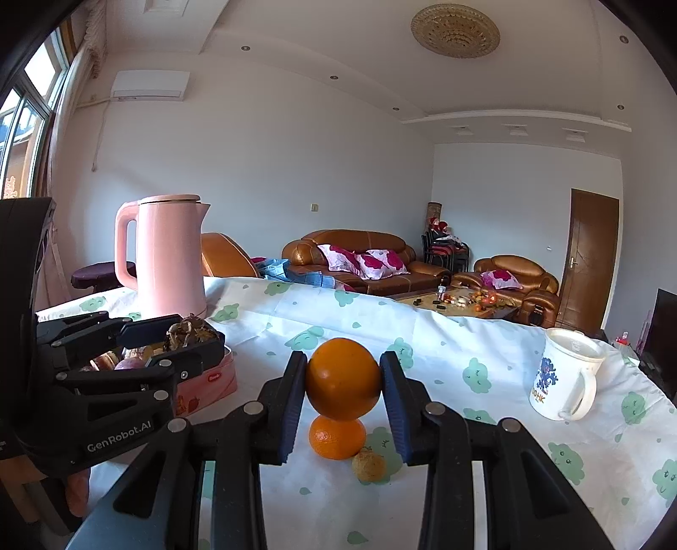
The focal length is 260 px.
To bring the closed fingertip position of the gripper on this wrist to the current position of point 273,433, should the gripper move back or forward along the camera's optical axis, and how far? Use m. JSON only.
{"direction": "back", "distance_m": 0.061}

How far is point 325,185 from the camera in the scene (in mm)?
3015

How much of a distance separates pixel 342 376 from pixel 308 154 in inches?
123.99

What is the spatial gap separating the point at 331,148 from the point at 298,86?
94.5 centimetres

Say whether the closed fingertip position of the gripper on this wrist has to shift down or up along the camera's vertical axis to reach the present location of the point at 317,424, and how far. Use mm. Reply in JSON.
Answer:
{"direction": "down", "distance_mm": 72}

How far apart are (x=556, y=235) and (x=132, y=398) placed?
4.42 m

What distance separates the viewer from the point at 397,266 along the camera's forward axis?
312.9cm

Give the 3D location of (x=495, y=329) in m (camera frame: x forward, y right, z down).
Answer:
(0.363, 0.247, 0.061)

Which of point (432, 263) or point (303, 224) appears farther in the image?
point (432, 263)

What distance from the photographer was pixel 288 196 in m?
2.75

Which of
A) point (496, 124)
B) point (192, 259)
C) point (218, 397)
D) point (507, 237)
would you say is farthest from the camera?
point (507, 237)

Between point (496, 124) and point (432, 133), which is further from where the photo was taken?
point (432, 133)

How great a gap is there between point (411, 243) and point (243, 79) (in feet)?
11.68

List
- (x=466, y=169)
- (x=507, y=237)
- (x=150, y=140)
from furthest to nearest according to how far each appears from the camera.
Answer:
1. (x=466, y=169)
2. (x=507, y=237)
3. (x=150, y=140)

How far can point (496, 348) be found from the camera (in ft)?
1.11

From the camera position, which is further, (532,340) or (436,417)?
(532,340)

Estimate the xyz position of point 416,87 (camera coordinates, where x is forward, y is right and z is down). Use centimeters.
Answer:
(247.5, 96.2, -262.6)

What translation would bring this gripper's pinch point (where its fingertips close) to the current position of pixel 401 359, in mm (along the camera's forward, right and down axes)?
(237, 87, 63)

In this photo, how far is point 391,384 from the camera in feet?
0.31

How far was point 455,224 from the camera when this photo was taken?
414.6 cm

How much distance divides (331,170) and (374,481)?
3306 millimetres

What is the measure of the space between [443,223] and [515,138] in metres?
2.02

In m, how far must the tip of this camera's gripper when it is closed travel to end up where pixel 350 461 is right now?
0.12

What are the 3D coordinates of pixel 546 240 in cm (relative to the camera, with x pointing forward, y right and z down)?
(297.7, 310.7, -77.2)

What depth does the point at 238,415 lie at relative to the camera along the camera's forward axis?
7.0 cm

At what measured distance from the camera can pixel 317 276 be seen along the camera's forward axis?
170.6 centimetres

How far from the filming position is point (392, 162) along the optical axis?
143.70 inches
